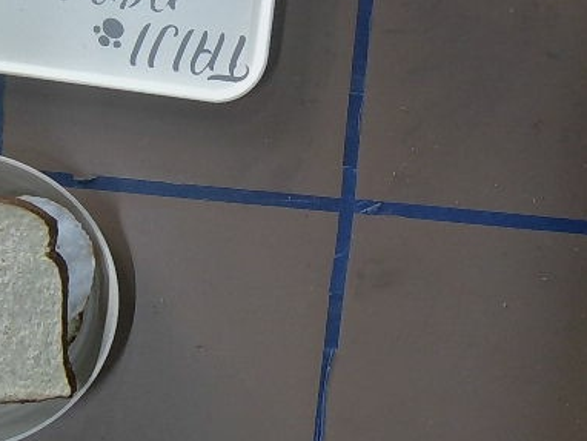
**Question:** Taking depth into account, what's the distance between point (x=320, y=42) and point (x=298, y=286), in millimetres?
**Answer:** Around 165 mm.

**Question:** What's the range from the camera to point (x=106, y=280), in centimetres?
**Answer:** About 48.8 cm.

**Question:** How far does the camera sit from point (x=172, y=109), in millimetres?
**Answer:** The camera is 483 mm from point (x=172, y=109).

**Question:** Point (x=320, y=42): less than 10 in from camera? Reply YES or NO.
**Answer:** NO

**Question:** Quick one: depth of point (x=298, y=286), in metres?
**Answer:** It's roughly 0.491 m from the lens.

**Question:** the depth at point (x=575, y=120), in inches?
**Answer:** Estimated at 19.1 in.

